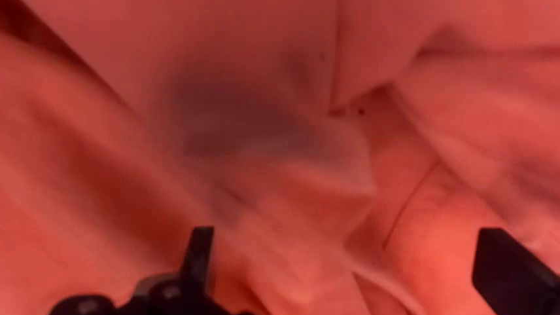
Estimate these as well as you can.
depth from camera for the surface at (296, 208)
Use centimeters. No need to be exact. 16 centimeters.
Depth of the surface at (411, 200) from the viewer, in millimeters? 192 millimeters.
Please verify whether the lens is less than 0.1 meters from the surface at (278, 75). No.
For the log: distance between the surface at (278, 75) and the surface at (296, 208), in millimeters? 44 millimeters.
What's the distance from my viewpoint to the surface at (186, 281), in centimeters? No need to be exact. 12 centimeters.
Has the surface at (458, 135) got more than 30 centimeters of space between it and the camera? No.
